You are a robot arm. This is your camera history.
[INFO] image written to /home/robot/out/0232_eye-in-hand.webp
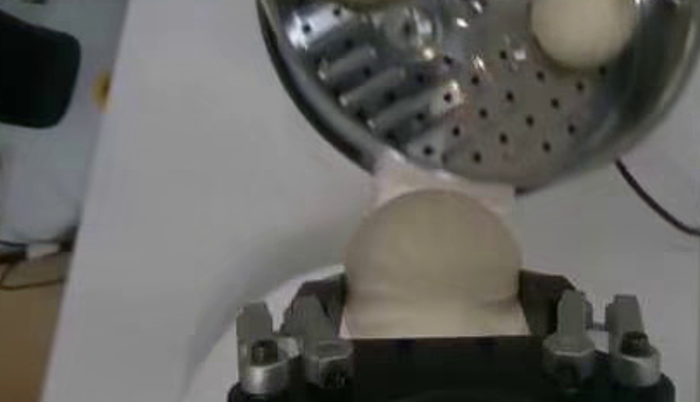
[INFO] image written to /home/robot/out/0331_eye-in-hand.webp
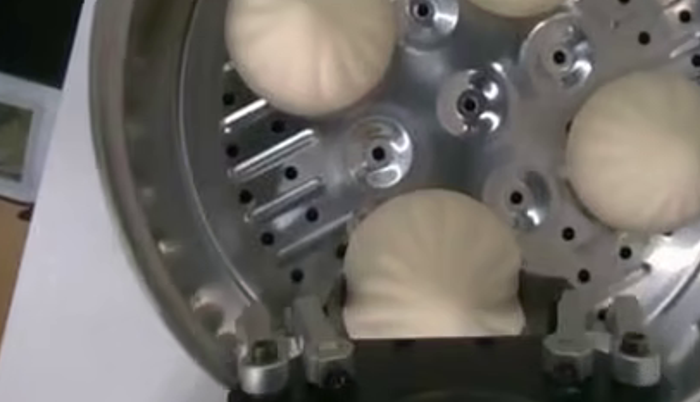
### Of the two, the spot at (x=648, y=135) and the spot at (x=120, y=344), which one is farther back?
the spot at (x=120, y=344)

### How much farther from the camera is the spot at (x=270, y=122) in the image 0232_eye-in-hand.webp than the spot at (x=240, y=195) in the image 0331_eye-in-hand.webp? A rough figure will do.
251 mm

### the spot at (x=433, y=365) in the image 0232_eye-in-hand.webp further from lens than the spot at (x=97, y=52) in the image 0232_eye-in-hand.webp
no

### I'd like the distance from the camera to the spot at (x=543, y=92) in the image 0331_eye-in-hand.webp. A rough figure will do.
269 mm

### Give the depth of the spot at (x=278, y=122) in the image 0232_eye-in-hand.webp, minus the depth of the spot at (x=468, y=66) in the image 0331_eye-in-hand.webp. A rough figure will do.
265 mm

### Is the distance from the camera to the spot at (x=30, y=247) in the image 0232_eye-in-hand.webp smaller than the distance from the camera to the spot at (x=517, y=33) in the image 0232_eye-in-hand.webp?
no

